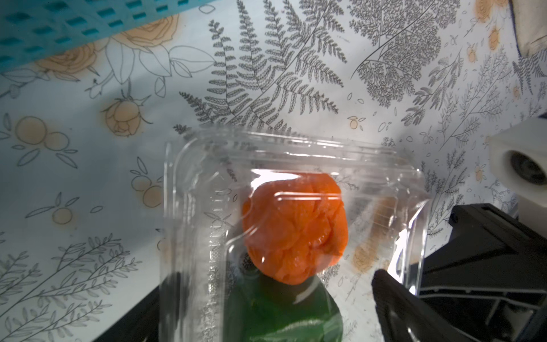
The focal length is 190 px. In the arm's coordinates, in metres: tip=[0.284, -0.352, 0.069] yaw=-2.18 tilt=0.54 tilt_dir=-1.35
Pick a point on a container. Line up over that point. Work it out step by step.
Container: pixel (211, 234)
Spot straight below the gripper: (275, 276)
Error right in the picture ≈ -0.027 m
Error up in the picture ≈ 0.011 m
Picture right, in the arm's axes = (cos(yaw), sin(yaw)) = (cos(-2.18), sin(-2.18)) = (-0.572, -0.820)
Picture up, in the arm's axes = (-sin(yaw), cos(yaw)) = (0.820, -0.572)
Move = error right * picture right + error up * picture up = -0.027 * (-0.572, -0.820) + 0.011 * (0.820, -0.572) = (0.024, 0.016) m
Goal = tip + move = (0.284, -0.352) + (0.024, 0.016) = (0.308, -0.336) m
Distance to move = sqrt(0.024^2 + 0.016^2) = 0.029 m
Lined up already (within 0.02 m)? 0.029 >= 0.02, so no
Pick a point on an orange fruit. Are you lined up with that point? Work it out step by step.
Orange fruit: pixel (300, 248)
Spot straight below the gripper: (275, 276)
Error right in the picture ≈ 0.015 m
Error up in the picture ≈ 0.012 m
Picture right, in the arm's axes = (cos(yaw), sin(yaw)) = (cos(-2.18), sin(-2.18)) = (-0.572, -0.820)
Picture up, in the arm's axes = (-sin(yaw), cos(yaw)) = (0.820, -0.572)
Move = error right * picture right + error up * picture up = 0.015 * (-0.572, -0.820) + 0.012 * (0.820, -0.572) = (0.001, -0.019) m
Goal = tip + move = (0.284, -0.352) + (0.001, -0.019) = (0.285, -0.371) m
Distance to move = sqrt(0.001^2 + (-0.019)^2) = 0.019 m
Lined up (within 0.02 m)? 0.019 < 0.02, so yes
